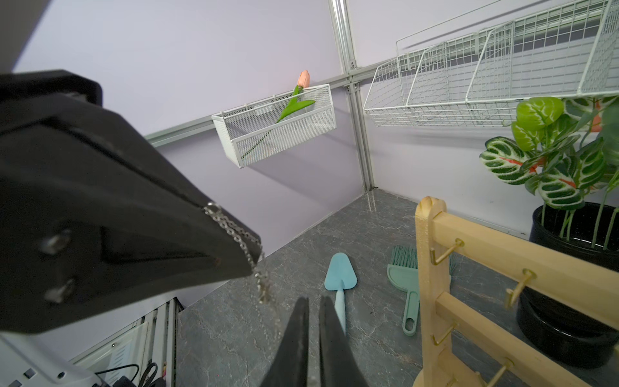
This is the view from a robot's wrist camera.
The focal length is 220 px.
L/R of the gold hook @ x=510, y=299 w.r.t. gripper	right
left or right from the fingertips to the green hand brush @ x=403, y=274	right
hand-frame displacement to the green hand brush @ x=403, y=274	right: 19.1 centimetres, down: 26.8 centimetres, forward: 27.1 centimetres
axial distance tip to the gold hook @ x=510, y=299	1.9 centimetres
